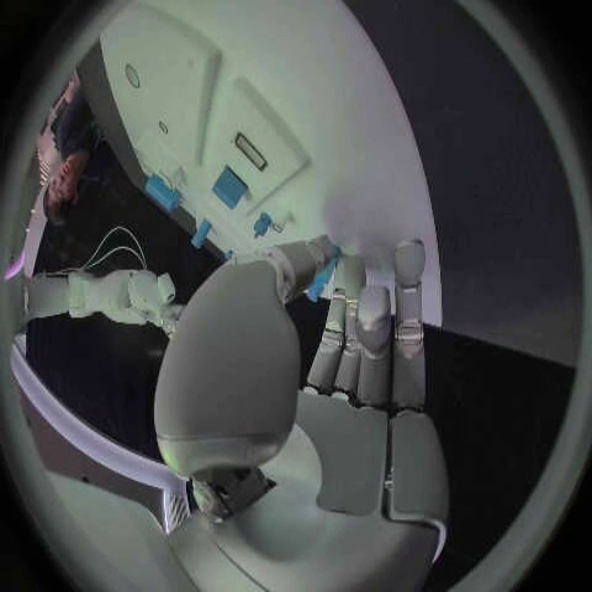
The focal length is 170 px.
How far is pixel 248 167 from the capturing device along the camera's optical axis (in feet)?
0.33

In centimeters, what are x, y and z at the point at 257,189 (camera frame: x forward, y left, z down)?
(11.6, 3.2, -6.6)

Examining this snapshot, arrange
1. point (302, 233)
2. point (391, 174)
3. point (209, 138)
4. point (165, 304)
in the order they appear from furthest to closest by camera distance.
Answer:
point (165, 304) → point (302, 233) → point (209, 138) → point (391, 174)

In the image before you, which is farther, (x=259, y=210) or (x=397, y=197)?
(x=259, y=210)

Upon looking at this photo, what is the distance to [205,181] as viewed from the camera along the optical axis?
0.15 m

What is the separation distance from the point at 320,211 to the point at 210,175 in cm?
11.6

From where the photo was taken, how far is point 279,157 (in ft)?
0.27

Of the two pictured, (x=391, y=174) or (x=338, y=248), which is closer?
(x=391, y=174)

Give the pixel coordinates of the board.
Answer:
(296, 100)

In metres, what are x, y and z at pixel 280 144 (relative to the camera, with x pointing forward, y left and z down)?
(0.075, 0.010, -0.065)

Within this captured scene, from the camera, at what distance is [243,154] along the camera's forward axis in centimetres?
9.0

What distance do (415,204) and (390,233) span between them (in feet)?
0.09

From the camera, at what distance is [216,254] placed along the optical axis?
0.58 m

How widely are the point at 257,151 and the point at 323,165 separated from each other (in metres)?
0.04

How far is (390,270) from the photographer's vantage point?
123 mm

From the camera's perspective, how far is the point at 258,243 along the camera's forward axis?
8.99 inches

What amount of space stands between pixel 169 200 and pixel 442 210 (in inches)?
13.44

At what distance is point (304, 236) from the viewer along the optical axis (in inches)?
6.03
